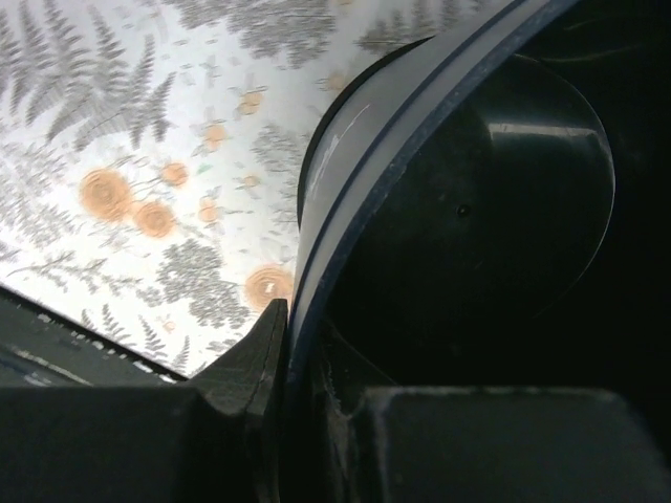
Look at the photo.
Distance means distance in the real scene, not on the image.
| measured distance point 135,108 to point 128,377 | 22.7 centimeters. |
| nearer item, point 489,452 vs point 135,108 | Point 489,452. |
| distance from camera to point 431,118 | 8.6 centimeters. |
| camera proximity point 466,83 vs point 138,289 | Point 466,83. |
| camera-to-point 128,377 distance | 38.0 centimeters. |
